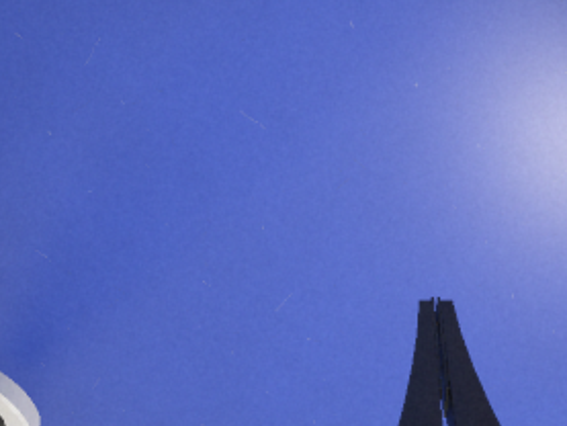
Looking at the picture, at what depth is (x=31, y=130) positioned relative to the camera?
1.022ft

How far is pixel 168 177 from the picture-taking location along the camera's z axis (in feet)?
1.017

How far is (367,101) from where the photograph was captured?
0.269 meters

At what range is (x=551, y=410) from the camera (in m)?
0.354

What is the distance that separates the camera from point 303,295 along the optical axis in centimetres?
33.4

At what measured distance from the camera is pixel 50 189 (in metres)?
0.330

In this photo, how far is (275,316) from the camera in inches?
13.62
